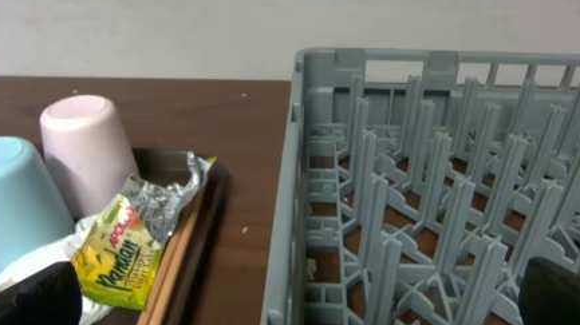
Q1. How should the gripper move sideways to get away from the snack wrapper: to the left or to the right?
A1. Right.

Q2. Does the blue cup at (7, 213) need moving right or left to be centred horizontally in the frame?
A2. Right.

